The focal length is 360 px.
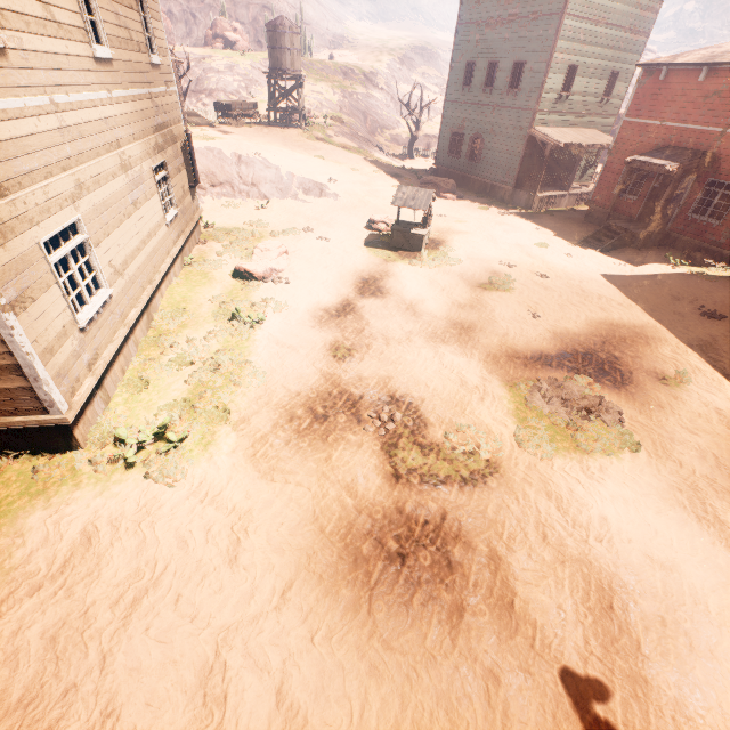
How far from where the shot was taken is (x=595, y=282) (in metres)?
14.1

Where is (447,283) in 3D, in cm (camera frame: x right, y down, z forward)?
(299, -295, 1322)

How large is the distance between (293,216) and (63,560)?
17.0 m

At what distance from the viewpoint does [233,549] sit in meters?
5.41

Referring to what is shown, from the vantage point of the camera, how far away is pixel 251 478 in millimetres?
6371

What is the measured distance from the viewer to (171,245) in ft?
37.8

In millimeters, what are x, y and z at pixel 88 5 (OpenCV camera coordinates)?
(-5701, -7418, 7523)

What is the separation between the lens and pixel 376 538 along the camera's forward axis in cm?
566

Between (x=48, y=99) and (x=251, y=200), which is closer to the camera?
(x=48, y=99)

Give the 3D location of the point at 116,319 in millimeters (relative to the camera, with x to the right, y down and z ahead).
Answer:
(-5294, -961, 7789)

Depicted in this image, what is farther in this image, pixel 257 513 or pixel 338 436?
pixel 338 436

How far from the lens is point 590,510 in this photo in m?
6.27

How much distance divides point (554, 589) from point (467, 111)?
28.4 meters

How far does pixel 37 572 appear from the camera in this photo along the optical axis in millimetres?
4973

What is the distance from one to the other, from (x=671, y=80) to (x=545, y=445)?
19.6 meters

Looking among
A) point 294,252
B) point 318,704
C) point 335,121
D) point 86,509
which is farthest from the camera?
point 335,121

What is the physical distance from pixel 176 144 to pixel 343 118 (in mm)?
32605

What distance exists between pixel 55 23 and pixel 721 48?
23531 mm

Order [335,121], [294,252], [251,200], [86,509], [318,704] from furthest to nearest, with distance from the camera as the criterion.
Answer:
[335,121], [251,200], [294,252], [86,509], [318,704]

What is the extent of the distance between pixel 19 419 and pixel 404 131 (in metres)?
48.3

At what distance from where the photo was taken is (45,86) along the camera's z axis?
19.3ft

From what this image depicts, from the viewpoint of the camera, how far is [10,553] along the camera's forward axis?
16.9 feet

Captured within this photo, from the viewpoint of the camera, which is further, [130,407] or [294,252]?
[294,252]
